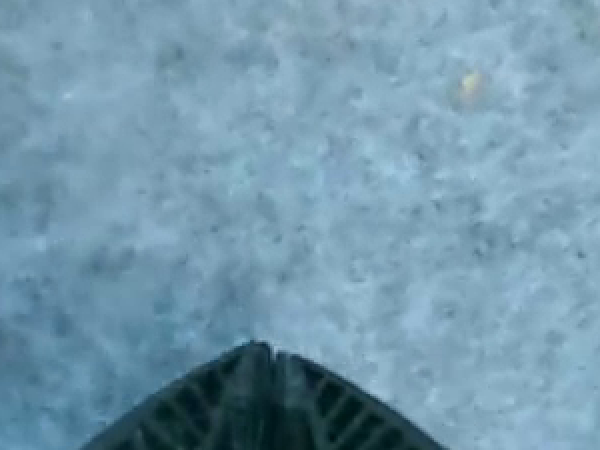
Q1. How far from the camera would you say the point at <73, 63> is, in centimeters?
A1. 14.3 cm.

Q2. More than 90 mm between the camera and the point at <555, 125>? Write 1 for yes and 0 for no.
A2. 1

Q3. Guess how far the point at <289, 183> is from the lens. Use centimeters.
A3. 13.7 cm.

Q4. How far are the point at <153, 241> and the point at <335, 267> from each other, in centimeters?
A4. 2.8 cm.

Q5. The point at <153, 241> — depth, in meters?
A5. 0.138 m.

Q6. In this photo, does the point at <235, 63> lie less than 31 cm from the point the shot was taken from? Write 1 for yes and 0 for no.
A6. 1

